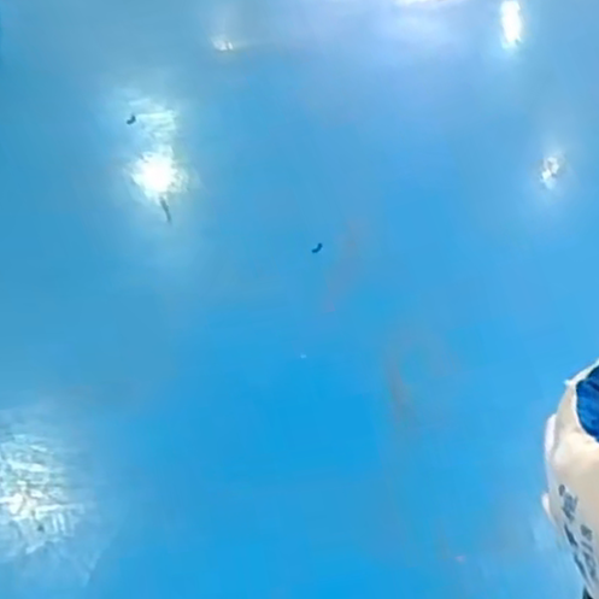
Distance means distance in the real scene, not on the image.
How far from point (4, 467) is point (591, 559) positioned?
471 millimetres

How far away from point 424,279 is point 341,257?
0.795ft

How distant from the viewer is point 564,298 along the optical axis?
2072 mm

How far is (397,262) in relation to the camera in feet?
5.826

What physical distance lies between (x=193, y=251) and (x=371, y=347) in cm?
43.5

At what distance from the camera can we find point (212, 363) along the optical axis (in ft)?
6.173

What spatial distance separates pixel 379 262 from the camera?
1.751m

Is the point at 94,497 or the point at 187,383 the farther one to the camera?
the point at 187,383

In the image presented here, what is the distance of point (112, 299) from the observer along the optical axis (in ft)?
5.410

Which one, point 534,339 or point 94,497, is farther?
point 534,339

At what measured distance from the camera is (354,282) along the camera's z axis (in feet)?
5.728

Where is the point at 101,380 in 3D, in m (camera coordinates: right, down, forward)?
(-0.366, 0.150, 1.581)

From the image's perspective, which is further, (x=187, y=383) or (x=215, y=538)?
(x=187, y=383)

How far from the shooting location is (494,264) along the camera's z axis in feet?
6.342

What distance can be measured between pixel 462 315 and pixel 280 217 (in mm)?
530

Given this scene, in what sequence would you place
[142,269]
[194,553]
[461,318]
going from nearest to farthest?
[194,553]
[142,269]
[461,318]

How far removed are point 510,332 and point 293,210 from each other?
67.5 centimetres

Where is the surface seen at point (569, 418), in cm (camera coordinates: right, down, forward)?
(12.2, 5.4, 36.9)

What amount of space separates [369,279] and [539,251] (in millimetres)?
493

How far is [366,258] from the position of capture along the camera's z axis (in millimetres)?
1741

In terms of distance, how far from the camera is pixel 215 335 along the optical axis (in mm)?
1833

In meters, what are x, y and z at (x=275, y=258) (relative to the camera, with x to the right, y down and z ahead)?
(-0.050, -0.087, 1.786)

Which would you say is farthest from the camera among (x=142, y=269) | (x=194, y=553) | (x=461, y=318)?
(x=461, y=318)
